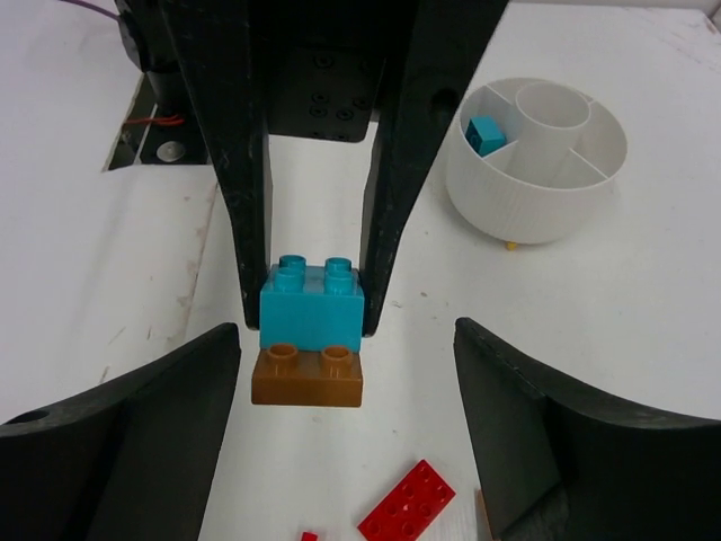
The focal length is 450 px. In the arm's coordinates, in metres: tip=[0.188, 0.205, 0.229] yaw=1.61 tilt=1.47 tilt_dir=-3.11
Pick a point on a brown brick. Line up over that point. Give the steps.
Brown brick: pixel (306, 375)
Where the gripper would land: (347, 331)
Error right in the picture: about -0.012 m
Error up in the picture: about -0.020 m
Picture right, in the arm's axes = (cos(yaw), sin(yaw)) = (cos(1.61), sin(1.61)) = (-0.039, 0.999)
Picture up, in the arm's axes = (-sin(yaw), cos(yaw)) = (-0.999, -0.039)
Move = error right * picture right + error up * picture up = -0.012 * (-0.039, 0.999) + (-0.020) * (-0.999, -0.039) = (0.020, -0.011) m
Goal = tip + move = (0.188, 0.205) + (0.020, -0.011) = (0.208, 0.194) m
Length of the move = sqrt(0.020^2 + (-0.011)^2) = 0.023 m
Already lined up (within 0.02 m)? 0.023 >= 0.02, so no
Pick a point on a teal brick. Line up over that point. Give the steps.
Teal brick: pixel (311, 304)
Where the gripper would land: (347, 331)
Error right in the picture: about -0.012 m
Error up in the picture: about 0.001 m
Picture right, in the arm's axes = (cos(yaw), sin(yaw)) = (cos(1.61), sin(1.61)) = (-0.039, 0.999)
Picture up, in the arm's axes = (-sin(yaw), cos(yaw)) = (-0.999, -0.039)
Move = error right * picture right + error up * picture up = -0.012 * (-0.039, 0.999) + 0.001 * (-0.999, -0.039) = (-0.001, -0.012) m
Goal = tip + move = (0.188, 0.205) + (-0.001, -0.012) = (0.187, 0.193) m
Length of the move = sqrt((-0.001)^2 + (-0.012)^2) = 0.012 m
Already lined up (within 0.02 m)? 0.012 < 0.02, so yes
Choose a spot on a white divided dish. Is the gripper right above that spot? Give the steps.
White divided dish: pixel (539, 158)
Where the gripper would land: (347, 331)
Error right in the picture: about 0.165 m
Error up in the picture: about 0.228 m
Picture right, in the arm's axes = (cos(yaw), sin(yaw)) = (cos(1.61), sin(1.61)) = (-0.039, 0.999)
Picture up, in the arm's axes = (-sin(yaw), cos(yaw)) = (-0.999, -0.039)
Move = error right * picture right + error up * picture up = 0.165 * (-0.039, 0.999) + 0.228 * (-0.999, -0.039) = (-0.234, 0.156) m
Goal = tip + move = (0.188, 0.205) + (-0.234, 0.156) = (-0.046, 0.361) m
Length of the move = sqrt((-0.234)^2 + 0.156^2) = 0.281 m
Lined up (within 0.02 m)? 0.281 >= 0.02, so no
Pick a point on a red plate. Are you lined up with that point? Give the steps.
Red plate: pixel (408, 513)
Where the gripper would land: (347, 331)
Error right in the picture: about 0.048 m
Error up in the picture: about -0.035 m
Picture right, in the arm's axes = (cos(yaw), sin(yaw)) = (cos(1.61), sin(1.61)) = (-0.039, 0.999)
Picture up, in the arm's axes = (-sin(yaw), cos(yaw)) = (-0.999, -0.039)
Move = error right * picture right + error up * picture up = 0.048 * (-0.039, 0.999) + (-0.035) * (-0.999, -0.039) = (0.033, 0.049) m
Goal = tip + move = (0.188, 0.205) + (0.033, 0.049) = (0.221, 0.254) m
Length of the move = sqrt(0.033^2 + 0.049^2) = 0.059 m
Lined up (within 0.02 m)? 0.059 >= 0.02, so no
